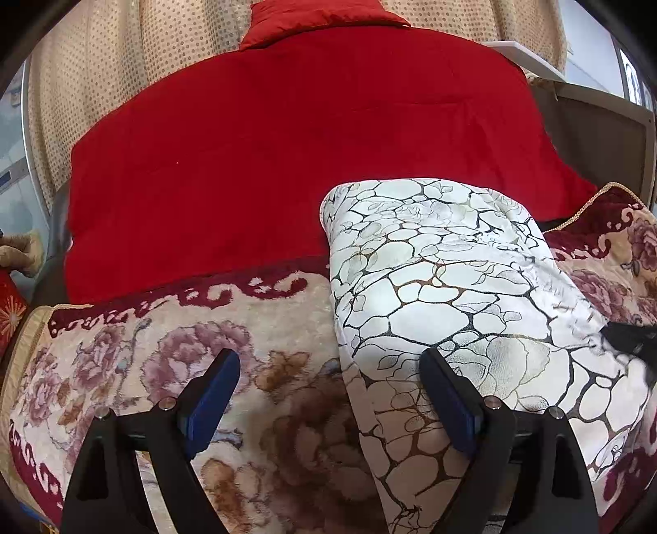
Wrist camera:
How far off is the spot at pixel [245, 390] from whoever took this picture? 20.4 centimeters.
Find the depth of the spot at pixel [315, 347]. 22.8 centimeters.
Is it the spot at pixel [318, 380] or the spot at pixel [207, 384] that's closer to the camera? The spot at pixel [207, 384].
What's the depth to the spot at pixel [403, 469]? 8.2 centimeters.
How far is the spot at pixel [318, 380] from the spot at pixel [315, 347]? 3.5 centimeters.
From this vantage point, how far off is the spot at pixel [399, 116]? 37.4 centimeters.
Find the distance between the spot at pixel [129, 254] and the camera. 40.0 centimeters.
